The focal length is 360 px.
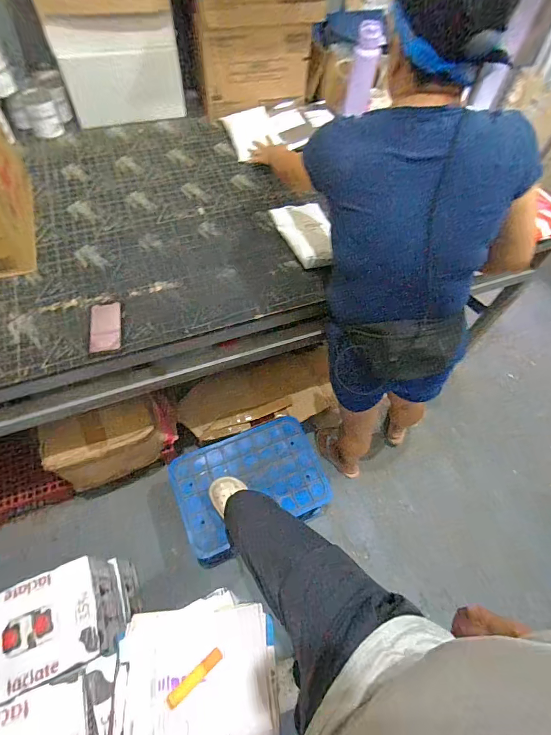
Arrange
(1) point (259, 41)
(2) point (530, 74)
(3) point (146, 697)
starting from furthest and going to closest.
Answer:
(2) point (530, 74) > (1) point (259, 41) > (3) point (146, 697)

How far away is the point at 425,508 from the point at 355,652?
1.135 metres

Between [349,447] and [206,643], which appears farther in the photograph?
[349,447]

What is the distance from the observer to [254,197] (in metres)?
1.142

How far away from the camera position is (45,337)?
2.720 ft

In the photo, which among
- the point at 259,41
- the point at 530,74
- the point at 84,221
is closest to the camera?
the point at 84,221

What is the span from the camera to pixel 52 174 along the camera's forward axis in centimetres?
114.8

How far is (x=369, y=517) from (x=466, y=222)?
3.866ft

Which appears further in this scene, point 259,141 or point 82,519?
point 82,519

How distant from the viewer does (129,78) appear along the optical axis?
4.073ft

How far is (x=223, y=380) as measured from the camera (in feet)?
4.567

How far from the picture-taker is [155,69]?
124.5cm

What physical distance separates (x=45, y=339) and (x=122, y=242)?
348mm

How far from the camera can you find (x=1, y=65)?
1.075 m

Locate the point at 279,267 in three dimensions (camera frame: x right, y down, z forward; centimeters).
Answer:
(1.0, -26.8, 97.6)

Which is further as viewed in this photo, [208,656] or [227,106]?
[227,106]

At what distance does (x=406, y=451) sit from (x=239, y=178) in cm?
126.1

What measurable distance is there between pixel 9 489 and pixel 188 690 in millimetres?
1306

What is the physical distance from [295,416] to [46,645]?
965 mm

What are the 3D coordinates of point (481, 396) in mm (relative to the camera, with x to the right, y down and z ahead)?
(1007, 141, 1773)

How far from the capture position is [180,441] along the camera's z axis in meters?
1.417

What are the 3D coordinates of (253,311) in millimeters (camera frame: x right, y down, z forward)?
(-55, -141, 913)

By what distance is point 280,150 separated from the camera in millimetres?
1203
